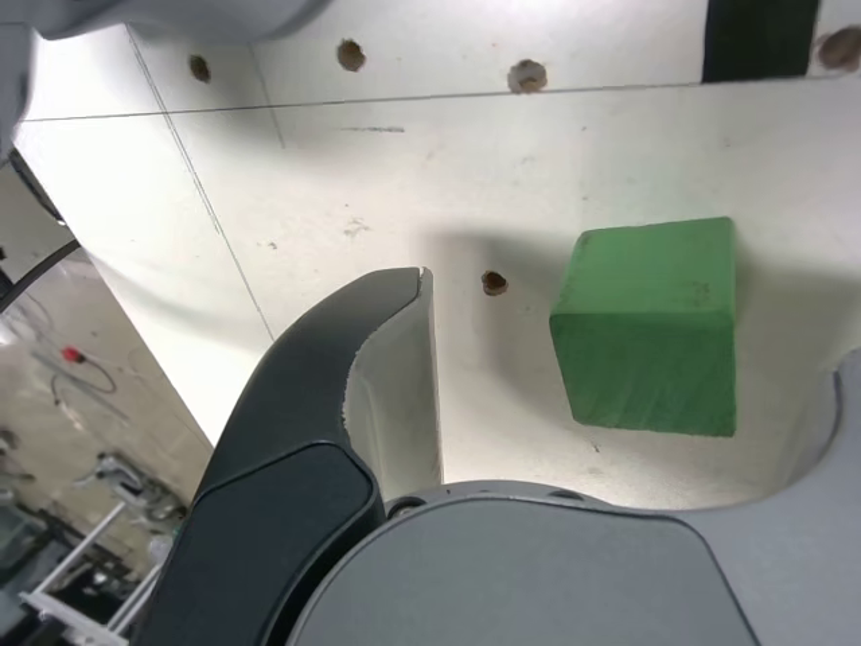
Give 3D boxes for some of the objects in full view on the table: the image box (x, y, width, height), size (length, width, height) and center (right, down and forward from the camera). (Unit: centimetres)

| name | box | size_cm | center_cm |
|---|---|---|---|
| green cube | [550, 218, 186, 218] | [4.0, 4.0, 4.1] | [6.0, -0.1, 14.3] |

